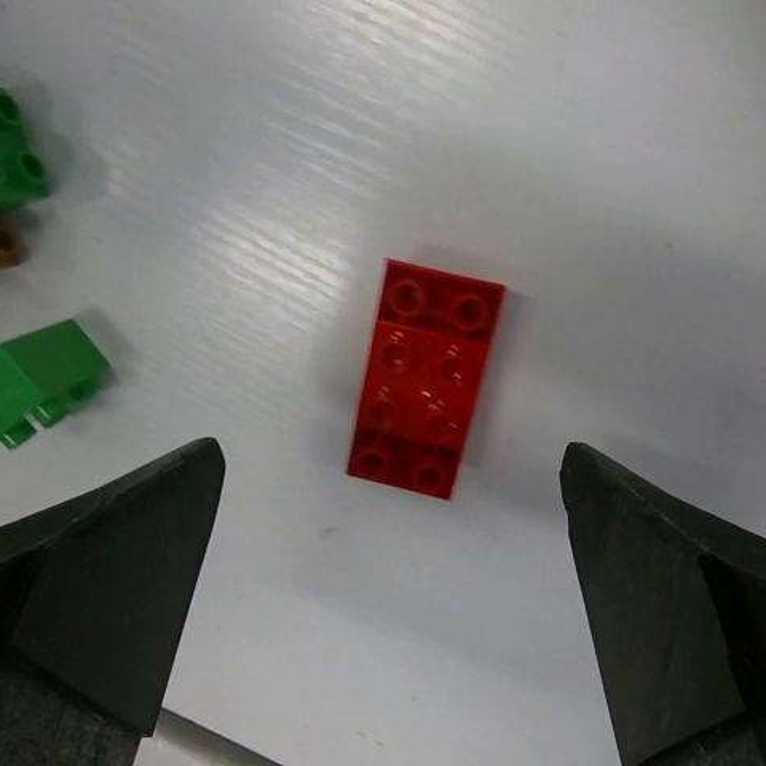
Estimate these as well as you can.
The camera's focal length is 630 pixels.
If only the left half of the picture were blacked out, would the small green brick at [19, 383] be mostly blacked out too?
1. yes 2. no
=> 1
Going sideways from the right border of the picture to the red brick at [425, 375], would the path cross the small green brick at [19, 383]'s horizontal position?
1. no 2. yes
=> 1
